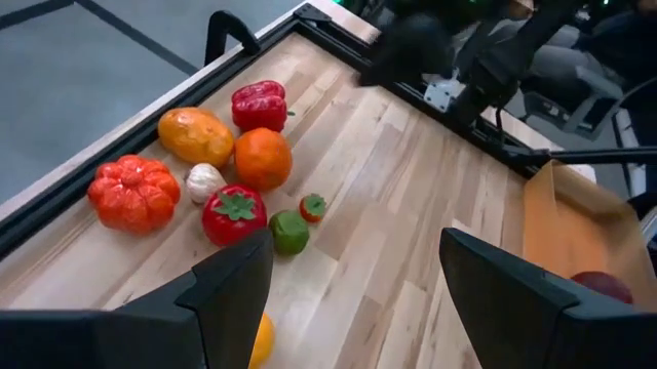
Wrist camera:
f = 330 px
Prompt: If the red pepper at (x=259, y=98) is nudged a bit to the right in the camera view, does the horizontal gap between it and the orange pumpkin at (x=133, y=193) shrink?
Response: No

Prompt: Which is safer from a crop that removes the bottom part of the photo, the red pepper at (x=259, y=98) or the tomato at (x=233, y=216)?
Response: The red pepper

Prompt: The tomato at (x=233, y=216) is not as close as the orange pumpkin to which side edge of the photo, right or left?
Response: Left

